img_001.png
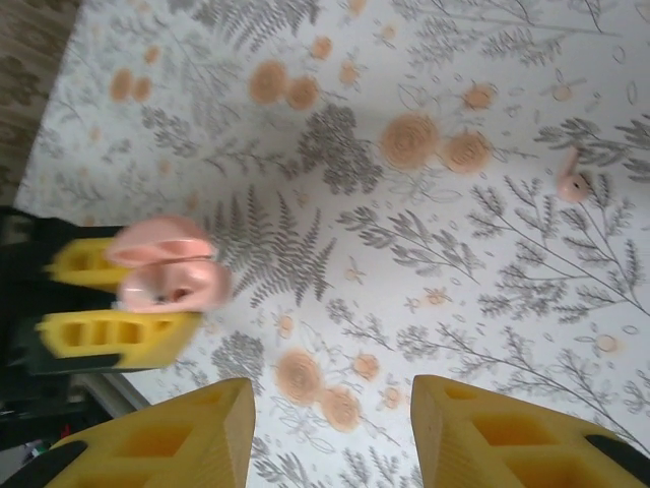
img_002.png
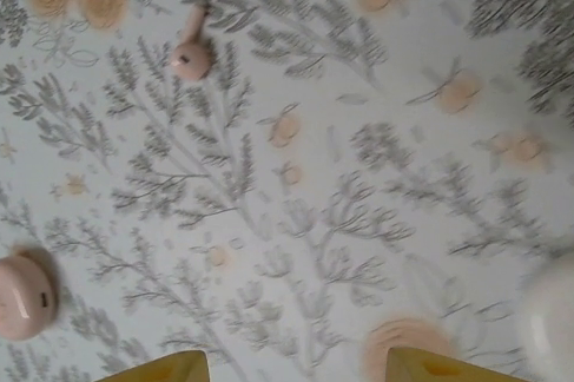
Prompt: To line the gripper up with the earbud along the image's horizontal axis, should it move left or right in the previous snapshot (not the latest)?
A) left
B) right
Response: B

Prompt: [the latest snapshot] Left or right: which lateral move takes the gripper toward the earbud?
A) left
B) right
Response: A

